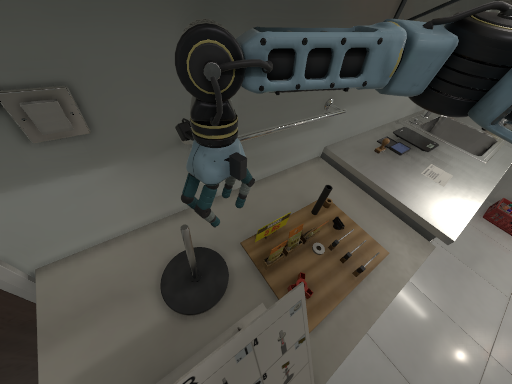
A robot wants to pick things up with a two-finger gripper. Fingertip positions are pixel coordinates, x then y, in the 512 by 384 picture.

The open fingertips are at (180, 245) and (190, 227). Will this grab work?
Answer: Yes

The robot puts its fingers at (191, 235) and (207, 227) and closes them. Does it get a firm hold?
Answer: No

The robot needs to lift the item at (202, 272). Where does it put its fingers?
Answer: [[176, 237], [195, 232]]

